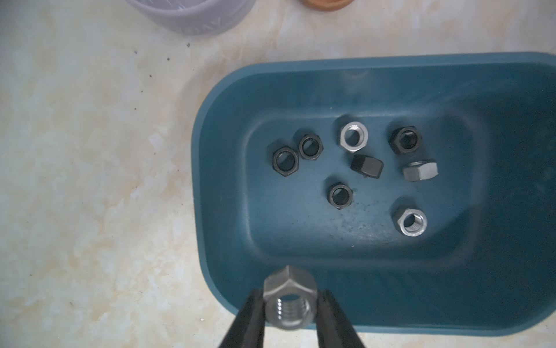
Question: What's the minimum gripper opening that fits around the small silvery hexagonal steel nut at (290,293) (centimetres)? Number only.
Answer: 2

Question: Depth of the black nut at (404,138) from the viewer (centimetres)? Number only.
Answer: 17

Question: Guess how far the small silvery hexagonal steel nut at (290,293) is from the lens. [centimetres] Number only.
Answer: 9

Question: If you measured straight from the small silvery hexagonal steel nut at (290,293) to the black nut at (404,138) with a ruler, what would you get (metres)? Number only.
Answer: 0.15

